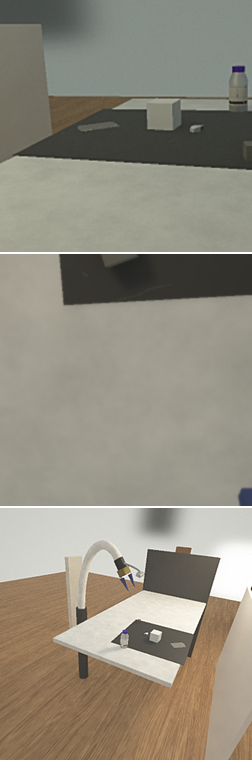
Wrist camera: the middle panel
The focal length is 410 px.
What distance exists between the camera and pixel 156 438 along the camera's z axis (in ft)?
1.199

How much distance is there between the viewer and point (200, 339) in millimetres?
343

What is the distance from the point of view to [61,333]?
0.350 m

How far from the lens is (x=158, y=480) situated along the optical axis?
1.229 feet

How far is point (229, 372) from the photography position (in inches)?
13.68
